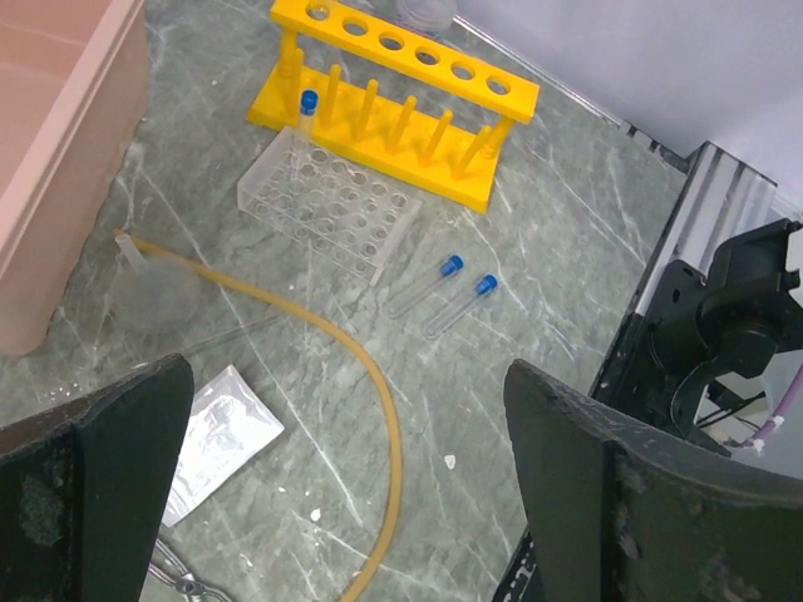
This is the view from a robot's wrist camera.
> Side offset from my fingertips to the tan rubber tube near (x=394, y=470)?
2.4 centimeters to the right
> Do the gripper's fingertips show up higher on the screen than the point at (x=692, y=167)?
No
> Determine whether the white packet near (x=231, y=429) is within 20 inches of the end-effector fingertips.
Yes
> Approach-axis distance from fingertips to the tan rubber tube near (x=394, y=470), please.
7.3 centimeters
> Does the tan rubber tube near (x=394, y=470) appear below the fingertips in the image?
Yes
